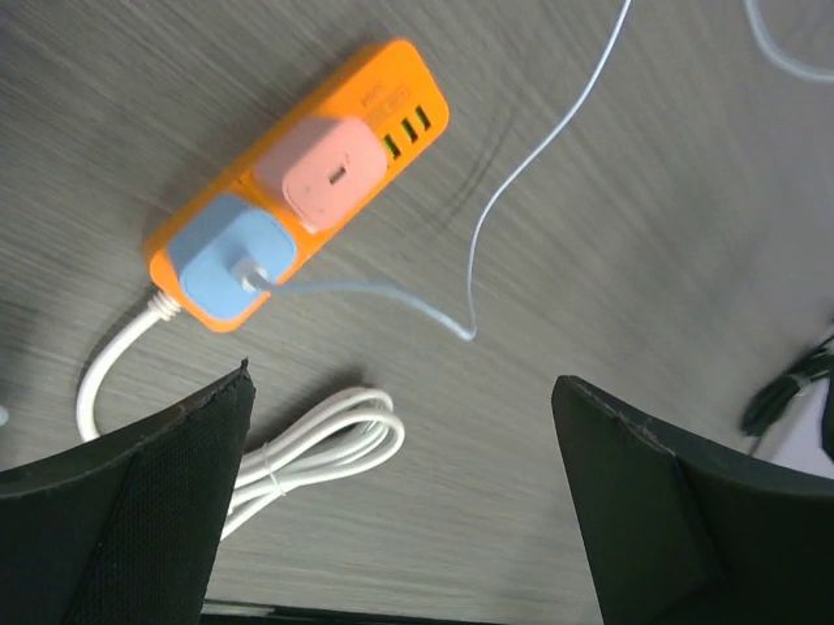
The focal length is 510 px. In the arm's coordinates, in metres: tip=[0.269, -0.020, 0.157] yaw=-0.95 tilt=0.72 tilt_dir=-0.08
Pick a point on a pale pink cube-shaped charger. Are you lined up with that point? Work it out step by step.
Pale pink cube-shaped charger: pixel (326, 163)
Spot straight below the gripper: (271, 265)
Gap right in the image ~ 0.005 m
Gap up in the image ~ 0.055 m
Image right, in the arm's axes = (cos(yaw), sin(yaw)) = (cos(-0.95), sin(-0.95)) = (0.582, -0.813)
Image up, in the arm's axes = (-sin(yaw), cos(yaw)) = (0.813, 0.582)
Move = gap right * image right + gap up * image up = 0.005 * (0.582, -0.813) + 0.055 * (0.813, 0.582) = (0.048, 0.028) m
Goal = tip + move = (0.269, -0.020) + (0.048, 0.028) = (0.317, 0.008) m
Length of the move = sqrt(0.048**2 + 0.028**2) = 0.056 m
Lined up (within 0.02 m)? 0.056 >= 0.02, so no
